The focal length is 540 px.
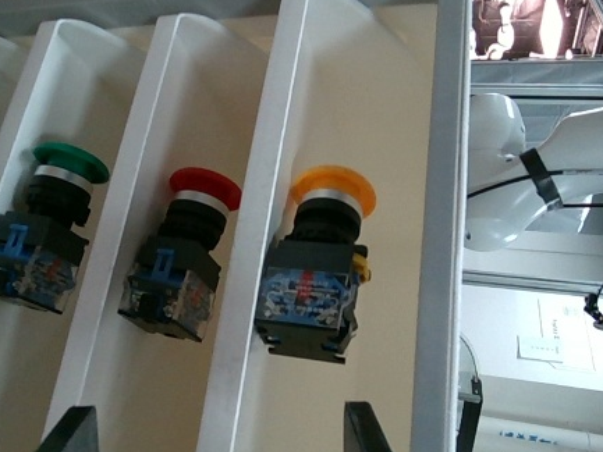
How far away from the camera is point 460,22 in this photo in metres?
0.213

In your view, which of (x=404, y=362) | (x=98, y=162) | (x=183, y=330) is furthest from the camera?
(x=98, y=162)

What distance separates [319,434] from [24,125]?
19.3 cm

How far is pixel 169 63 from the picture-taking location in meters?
0.251

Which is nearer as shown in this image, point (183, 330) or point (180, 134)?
point (183, 330)

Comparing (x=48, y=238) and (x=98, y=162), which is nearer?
(x=48, y=238)

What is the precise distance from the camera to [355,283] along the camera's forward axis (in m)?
0.204

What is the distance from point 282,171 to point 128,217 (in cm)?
7.1

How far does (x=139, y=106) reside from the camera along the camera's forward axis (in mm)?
244

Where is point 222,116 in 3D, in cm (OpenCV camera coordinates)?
(-4.4, -6.1, 29.7)

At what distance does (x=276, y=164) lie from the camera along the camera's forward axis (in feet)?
0.702

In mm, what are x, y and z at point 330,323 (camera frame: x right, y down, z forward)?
(10, 34, 193)

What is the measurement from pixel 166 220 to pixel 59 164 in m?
0.060

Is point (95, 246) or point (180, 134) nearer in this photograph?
point (95, 246)

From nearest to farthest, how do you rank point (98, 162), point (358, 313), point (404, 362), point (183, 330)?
point (404, 362) < point (358, 313) < point (183, 330) < point (98, 162)

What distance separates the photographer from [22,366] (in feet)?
0.803

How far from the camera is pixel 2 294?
229 millimetres

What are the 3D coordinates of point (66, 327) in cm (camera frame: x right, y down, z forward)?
(-11.8, 5.1, 26.3)

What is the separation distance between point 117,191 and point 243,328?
8.9cm

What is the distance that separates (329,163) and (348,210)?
3.2 centimetres

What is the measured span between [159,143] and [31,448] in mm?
155

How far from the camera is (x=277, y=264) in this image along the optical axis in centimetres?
20.5

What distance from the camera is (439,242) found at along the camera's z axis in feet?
0.589
